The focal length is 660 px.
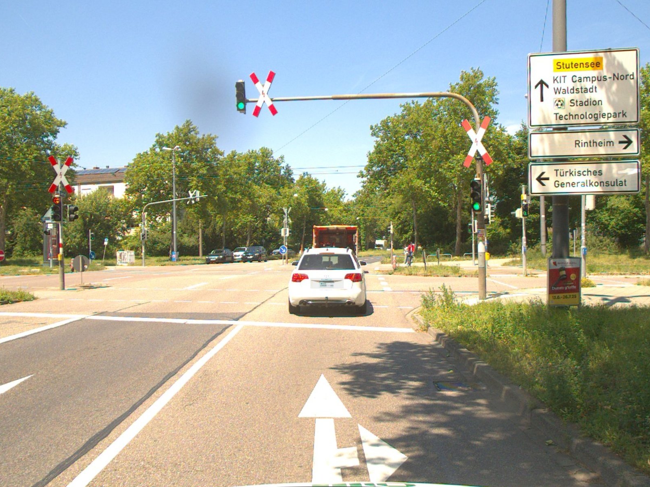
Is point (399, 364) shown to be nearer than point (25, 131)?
Yes

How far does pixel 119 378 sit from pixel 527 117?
8738 millimetres

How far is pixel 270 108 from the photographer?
63.4 feet

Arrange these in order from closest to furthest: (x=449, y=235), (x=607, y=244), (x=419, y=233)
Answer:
(x=607, y=244), (x=449, y=235), (x=419, y=233)

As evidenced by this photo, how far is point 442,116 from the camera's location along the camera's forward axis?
5720 cm

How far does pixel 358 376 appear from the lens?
25.3 feet

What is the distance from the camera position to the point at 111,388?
23.3 feet

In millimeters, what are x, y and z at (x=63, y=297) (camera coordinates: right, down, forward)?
(-7960, 1563, 20070)

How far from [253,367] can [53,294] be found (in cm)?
1512

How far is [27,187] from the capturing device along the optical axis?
64143 mm

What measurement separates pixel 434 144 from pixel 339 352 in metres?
45.6

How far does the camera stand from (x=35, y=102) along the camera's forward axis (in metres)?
62.5

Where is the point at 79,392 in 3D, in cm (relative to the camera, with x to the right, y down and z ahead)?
(-259, 150, 693)

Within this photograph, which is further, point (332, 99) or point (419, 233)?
point (419, 233)

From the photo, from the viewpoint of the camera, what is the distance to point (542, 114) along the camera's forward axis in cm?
1237

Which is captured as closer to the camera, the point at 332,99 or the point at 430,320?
the point at 430,320

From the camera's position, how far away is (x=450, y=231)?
2699 inches

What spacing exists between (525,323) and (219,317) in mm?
6509

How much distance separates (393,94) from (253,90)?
14.1ft

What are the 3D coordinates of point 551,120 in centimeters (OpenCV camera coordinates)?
(427, -221, 1235)

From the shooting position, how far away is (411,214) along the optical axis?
2790 inches

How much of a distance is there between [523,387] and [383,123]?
2274 inches

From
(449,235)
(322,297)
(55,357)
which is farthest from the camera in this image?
(449,235)
